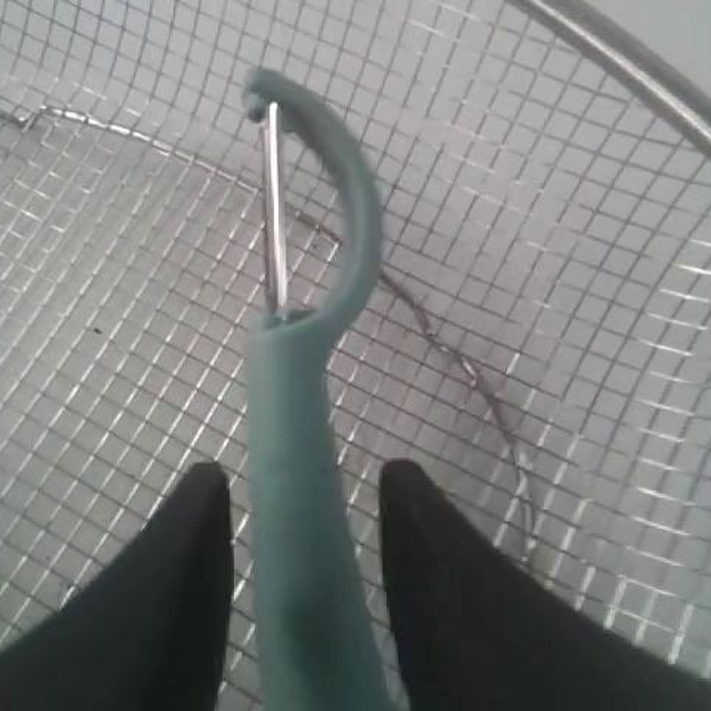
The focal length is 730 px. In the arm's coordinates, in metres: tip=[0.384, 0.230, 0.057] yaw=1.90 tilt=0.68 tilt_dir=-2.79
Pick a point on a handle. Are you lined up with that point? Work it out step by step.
Handle: at (319, 659)
Spot straight below the gripper: (289, 517)
Gap right in the image ≈ 0.003 m
Gap up in the image ≈ -0.018 m
Image right, in the arm's axes = (cos(yaw), sin(yaw)) = (cos(1.90), sin(1.90)) = (-0.323, 0.946)
Image up, in the arm's axes = (-sin(yaw), cos(yaw)) = (-0.946, -0.323)
Move = gap right × image right + gap up × image up = 0.003 × (-0.323, 0.946) + (-0.018) × (-0.946, -0.323) = (0.016, 0.009) m
New position = tip + move = (0.384, 0.230) + (0.016, 0.009) = (0.400, 0.239) m
Length of the move = √(0.016² + 0.009²) = 0.018 m
Lined up (within 0.02 m)? 0.018 < 0.02, so yes
